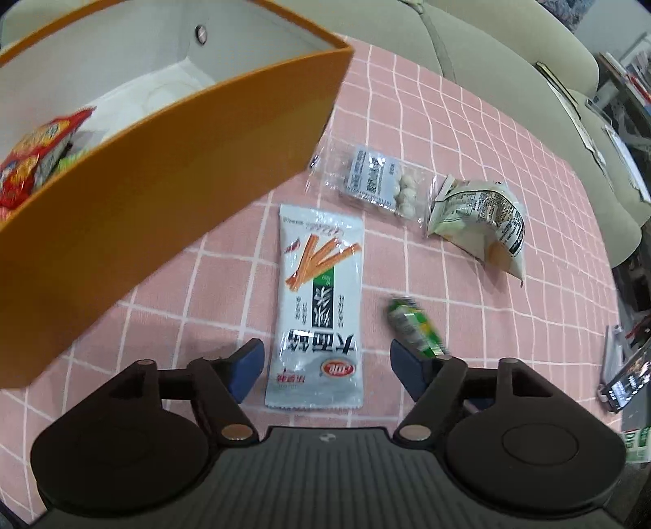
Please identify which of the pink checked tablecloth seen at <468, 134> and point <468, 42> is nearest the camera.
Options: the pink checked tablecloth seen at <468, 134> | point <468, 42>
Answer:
the pink checked tablecloth seen at <468, 134>
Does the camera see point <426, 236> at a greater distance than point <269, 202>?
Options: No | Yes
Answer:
Yes
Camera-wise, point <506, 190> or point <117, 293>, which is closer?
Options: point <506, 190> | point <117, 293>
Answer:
point <117, 293>
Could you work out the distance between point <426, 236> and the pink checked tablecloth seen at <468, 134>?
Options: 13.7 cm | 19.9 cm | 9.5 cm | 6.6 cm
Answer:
19.9 cm
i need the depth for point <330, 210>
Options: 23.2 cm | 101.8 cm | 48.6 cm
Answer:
23.2 cm
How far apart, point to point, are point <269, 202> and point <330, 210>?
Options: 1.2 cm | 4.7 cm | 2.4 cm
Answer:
4.7 cm
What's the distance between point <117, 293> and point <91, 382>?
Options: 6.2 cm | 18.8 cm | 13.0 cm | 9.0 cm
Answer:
6.2 cm
